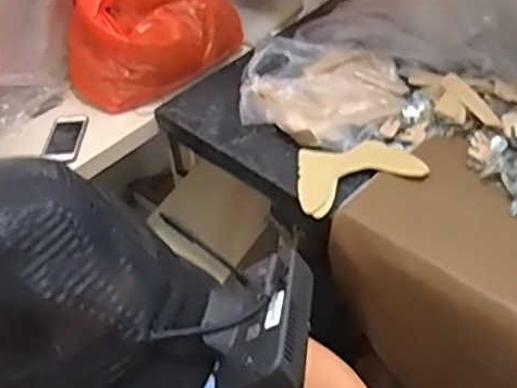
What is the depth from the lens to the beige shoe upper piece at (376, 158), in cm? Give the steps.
Opposite edges: (300, 207), (420, 158)
True size across the view ~ 21.4 cm
Size in pixels = sqrt((420 - 300)**2 + (207 - 158)**2) = 130 px
Focal length ~ 630 px
Distance from the camera = focal length * true size / size in pixels = 630 * 21.4 / 130 = 103.7 cm
